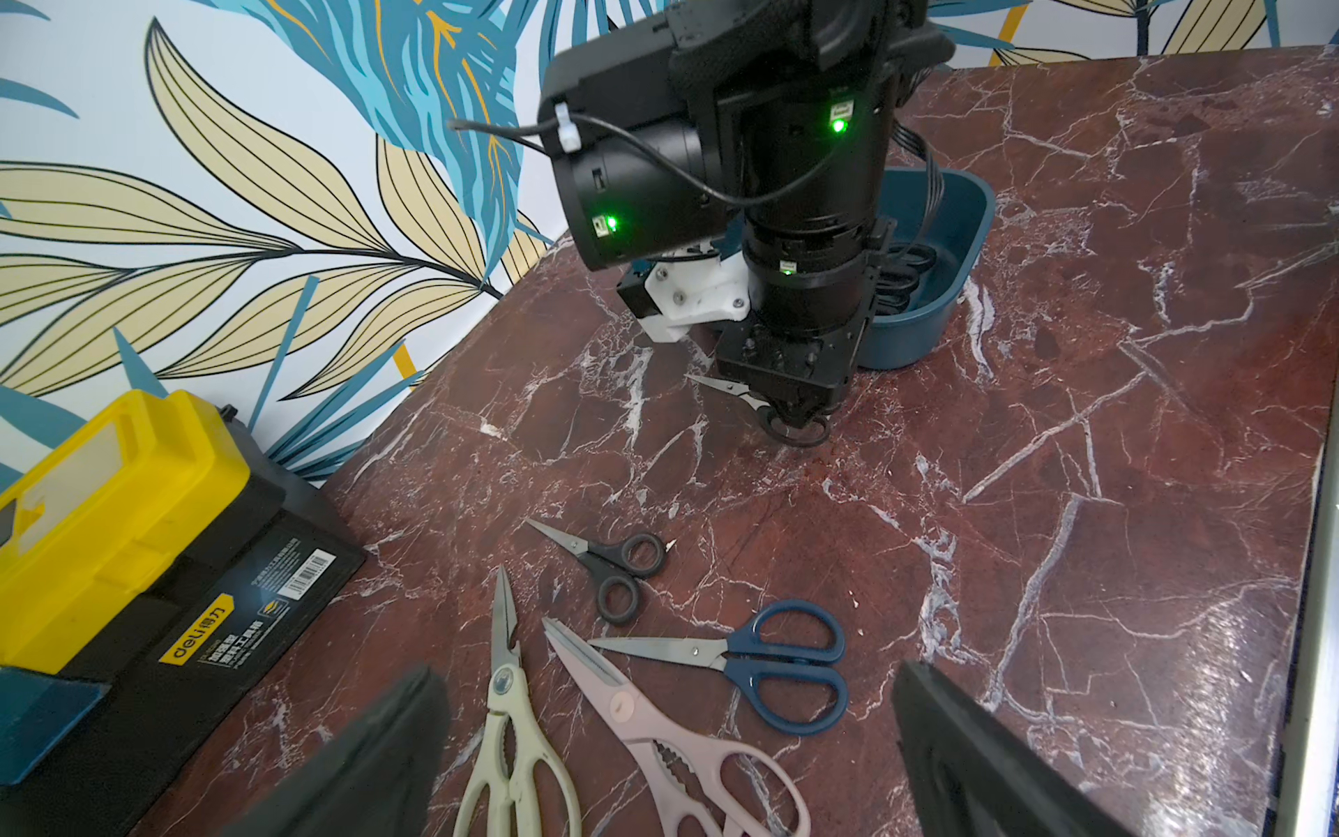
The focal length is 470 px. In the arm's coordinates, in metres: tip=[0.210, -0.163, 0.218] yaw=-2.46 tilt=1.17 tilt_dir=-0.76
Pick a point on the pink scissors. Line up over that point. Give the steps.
Pink scissors: at (630, 713)
Spot straight below the gripper: (791, 767)
Error right in the image ≈ -0.092 m
Error up in the image ≈ 0.027 m
Image right, in the arm's axes = (cos(yaw), sin(yaw)) = (cos(-2.46), sin(-2.46)) = (-0.777, -0.630)
Image up, in the arm's axes = (-sin(yaw), cos(yaw)) = (0.630, -0.777)
Move = error right × image right + error up × image up = -0.092 × (-0.777, -0.630) + 0.027 × (0.630, -0.777) = (0.088, 0.037) m
New position = tip + move = (0.210, -0.163) + (0.088, 0.037) = (0.298, -0.126) m
Distance to move = √(0.088² + 0.037²) = 0.095 m
Lined up already (within 0.02 m)? 0.095 ≥ 0.02, so no
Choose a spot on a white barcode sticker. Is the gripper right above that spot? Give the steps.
White barcode sticker: at (300, 582)
Spot straight below the gripper: (791, 767)
Error right in the image ≈ -0.388 m
Error up in the image ≈ 0.128 m
Image right, in the arm's axes = (cos(yaw), sin(yaw)) = (cos(-2.46), sin(-2.46)) = (-0.777, -0.630)
Image up, in the arm's axes = (-sin(yaw), cos(yaw)) = (0.630, -0.777)
Move = error right × image right + error up × image up = -0.388 × (-0.777, -0.630) + 0.128 × (0.630, -0.777) = (0.382, 0.145) m
New position = tip + move = (0.210, -0.163) + (0.382, 0.145) = (0.592, -0.018) m
Distance to move = √(0.382² + 0.145²) = 0.409 m
Lined up (within 0.02 m)? 0.409 ≥ 0.02, so no
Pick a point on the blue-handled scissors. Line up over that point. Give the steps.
Blue-handled scissors: at (755, 660)
Spot straight below the gripper: (791, 767)
Error right in the image ≈ -0.012 m
Error up in the image ≈ 0.048 m
Image right, in the arm's axes = (cos(yaw), sin(yaw)) = (cos(-2.46), sin(-2.46)) = (-0.777, -0.630)
Image up, in the arm's axes = (-sin(yaw), cos(yaw)) = (0.630, -0.777)
Move = error right × image right + error up × image up = -0.012 × (-0.777, -0.630) + 0.048 × (0.630, -0.777) = (0.040, -0.030) m
New position = tip + move = (0.210, -0.163) + (0.040, -0.030) = (0.250, -0.193) m
Distance to move = √(0.040² + (-0.030)²) = 0.050 m
Lined up already (within 0.02 m)? 0.050 ≥ 0.02, so no
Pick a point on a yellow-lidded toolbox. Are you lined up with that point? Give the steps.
Yellow-lidded toolbox: at (123, 495)
Spot straight below the gripper: (791, 767)
Error right in the image ≈ -0.390 m
Error up in the image ≈ 0.135 m
Image right, in the arm's axes = (cos(yaw), sin(yaw)) = (cos(-2.46), sin(-2.46)) = (-0.777, -0.630)
Image up, in the arm's axes = (-sin(yaw), cos(yaw)) = (0.630, -0.777)
Move = error right × image right + error up × image up = -0.390 × (-0.777, -0.630) + 0.135 × (0.630, -0.777) = (0.388, 0.141) m
New position = tip + move = (0.210, -0.163) + (0.388, 0.141) = (0.598, -0.022) m
Distance to move = √(0.388² + 0.141²) = 0.413 m
Lined up (within 0.02 m)? 0.413 ≥ 0.02, so no
